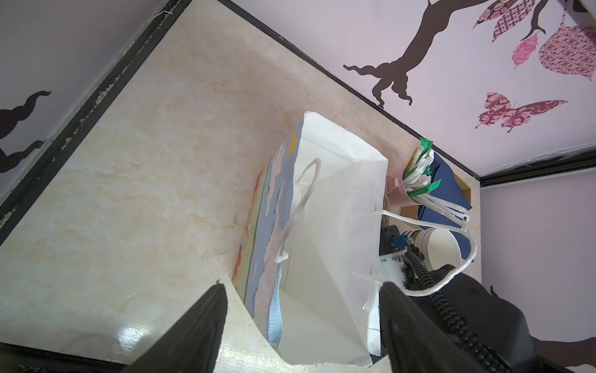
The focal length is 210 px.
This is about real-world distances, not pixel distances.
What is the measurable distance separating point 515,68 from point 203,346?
78.7 centimetres

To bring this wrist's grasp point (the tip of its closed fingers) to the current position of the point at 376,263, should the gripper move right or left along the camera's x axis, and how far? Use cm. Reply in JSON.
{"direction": "right", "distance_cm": 8.5}

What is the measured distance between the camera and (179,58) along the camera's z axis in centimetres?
45.5

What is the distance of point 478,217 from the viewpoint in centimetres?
77.9

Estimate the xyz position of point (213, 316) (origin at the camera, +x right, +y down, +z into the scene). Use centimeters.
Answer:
(-3.5, 5.2, 8.4)

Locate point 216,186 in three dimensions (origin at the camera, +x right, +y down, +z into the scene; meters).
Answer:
(-0.173, 0.014, 0.429)

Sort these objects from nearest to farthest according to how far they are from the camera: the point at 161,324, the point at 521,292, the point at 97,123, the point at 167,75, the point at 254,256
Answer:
the point at 254,256 → the point at 161,324 → the point at 97,123 → the point at 167,75 → the point at 521,292

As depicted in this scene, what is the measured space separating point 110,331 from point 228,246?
0.661ft

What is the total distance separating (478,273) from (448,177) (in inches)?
13.52

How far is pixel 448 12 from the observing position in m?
0.458

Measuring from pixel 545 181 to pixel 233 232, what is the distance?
3.356 feet

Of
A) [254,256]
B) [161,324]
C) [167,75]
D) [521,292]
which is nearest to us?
[254,256]

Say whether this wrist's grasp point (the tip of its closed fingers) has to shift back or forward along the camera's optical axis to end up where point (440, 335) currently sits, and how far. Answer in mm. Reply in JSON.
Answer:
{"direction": "back", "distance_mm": 30}

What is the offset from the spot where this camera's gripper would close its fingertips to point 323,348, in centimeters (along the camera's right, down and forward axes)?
(2.2, 10.2, 10.5)

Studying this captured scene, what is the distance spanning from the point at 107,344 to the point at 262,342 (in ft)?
0.801

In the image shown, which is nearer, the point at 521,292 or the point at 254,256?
the point at 254,256

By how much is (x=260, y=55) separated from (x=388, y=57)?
348mm

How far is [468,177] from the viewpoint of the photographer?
81.8 centimetres

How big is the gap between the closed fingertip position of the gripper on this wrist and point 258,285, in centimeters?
15.0

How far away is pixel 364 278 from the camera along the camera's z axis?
9.37 inches

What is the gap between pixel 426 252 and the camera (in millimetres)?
365

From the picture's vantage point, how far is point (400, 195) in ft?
1.628

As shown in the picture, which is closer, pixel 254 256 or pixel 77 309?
pixel 254 256

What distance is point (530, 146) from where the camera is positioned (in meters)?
0.703

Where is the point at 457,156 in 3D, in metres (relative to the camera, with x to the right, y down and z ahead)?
(0.627, -0.084, 0.831)

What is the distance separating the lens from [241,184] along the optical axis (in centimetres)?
45.0

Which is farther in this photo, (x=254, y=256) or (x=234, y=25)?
(x=234, y=25)
